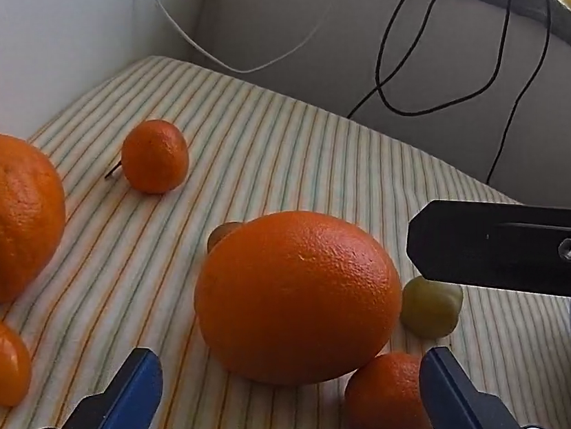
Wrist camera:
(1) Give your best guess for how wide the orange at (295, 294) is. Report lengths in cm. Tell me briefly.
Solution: About 7.3 cm across.
